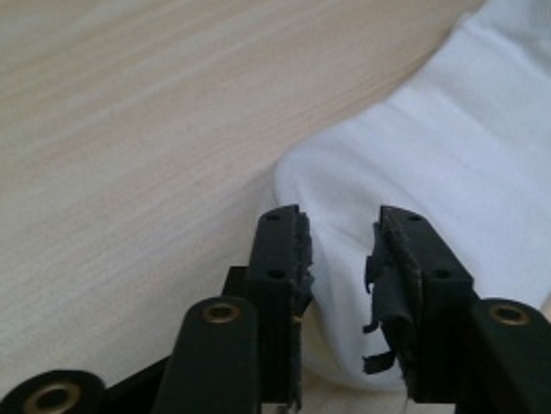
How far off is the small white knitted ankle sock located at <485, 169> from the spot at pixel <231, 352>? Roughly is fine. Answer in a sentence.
A string stretched from the spot at pixel <231, 352> to the small white knitted ankle sock located at <485, 169> would measure 13 centimeters.
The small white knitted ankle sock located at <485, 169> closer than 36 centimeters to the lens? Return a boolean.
True
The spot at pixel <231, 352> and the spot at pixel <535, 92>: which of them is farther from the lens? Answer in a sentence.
Comparing the spot at pixel <535, 92> and the spot at pixel <231, 352>, the more distant object is the spot at pixel <535, 92>.
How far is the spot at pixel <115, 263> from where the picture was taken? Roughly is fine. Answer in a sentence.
From where the picture was taken, the spot at pixel <115, 263> is about 13 centimeters away.
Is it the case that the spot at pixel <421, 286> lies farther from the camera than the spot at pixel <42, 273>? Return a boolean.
False
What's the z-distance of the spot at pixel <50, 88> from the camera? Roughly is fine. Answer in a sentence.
Measured from the camera, the spot at pixel <50, 88> is 15 centimeters away.
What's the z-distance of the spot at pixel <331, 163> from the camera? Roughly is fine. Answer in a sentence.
The range from the camera to the spot at pixel <331, 163> is 13 centimeters.
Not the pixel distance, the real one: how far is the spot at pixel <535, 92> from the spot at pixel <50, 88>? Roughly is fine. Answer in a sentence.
From the spot at pixel <535, 92> to the spot at pixel <50, 88> it is 18 centimeters.
